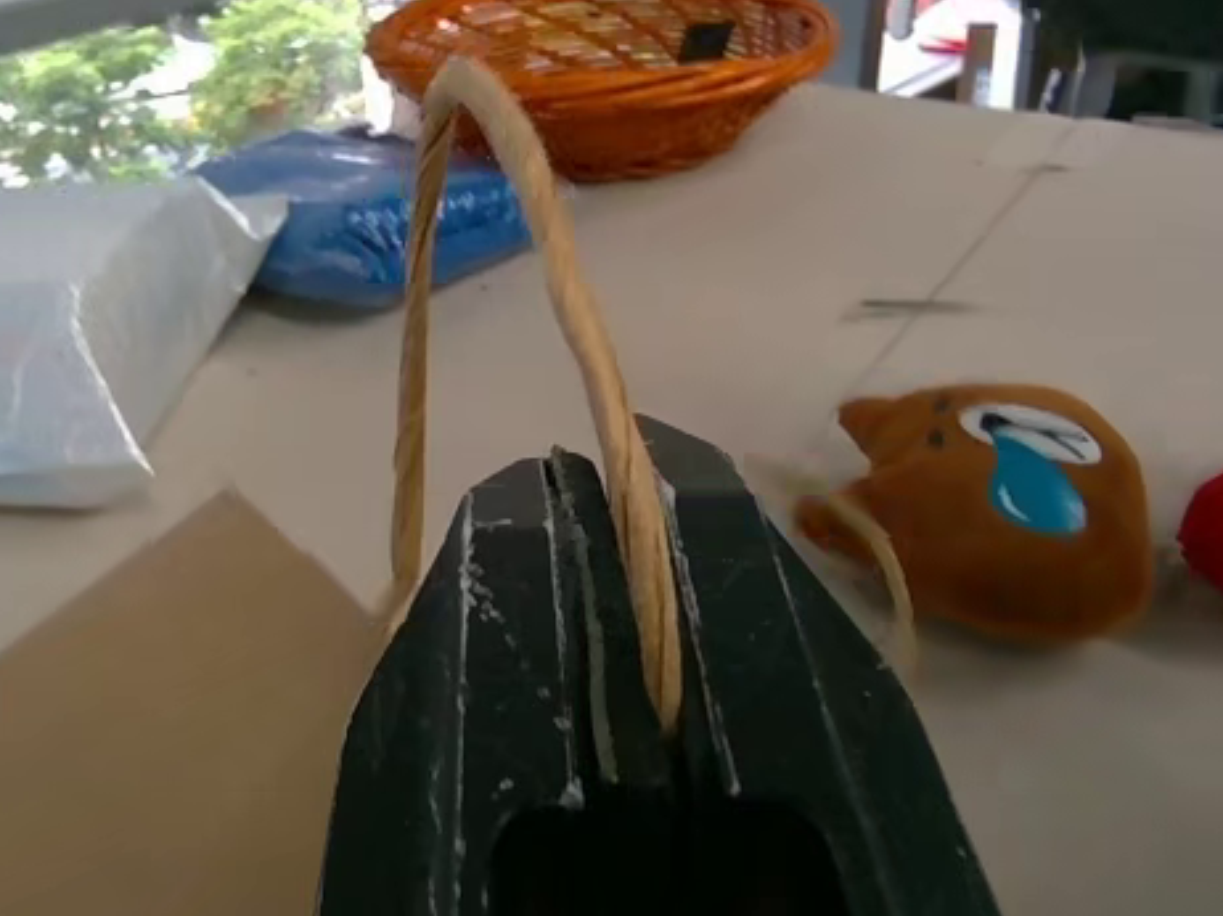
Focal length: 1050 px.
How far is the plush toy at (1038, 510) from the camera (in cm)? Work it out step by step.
Actual span ≈ 7.1 cm
Endpoints: (882, 524), (1144, 502)
Apparent span = √((1144 - 882)² + (524 - 502)²) = 263 px
Distance = focal length × actual span / apparent span = 1050 × 7.1 / 263 = 28.3 cm
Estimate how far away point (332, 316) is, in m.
0.499
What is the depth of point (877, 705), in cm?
6.0
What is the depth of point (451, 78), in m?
0.099
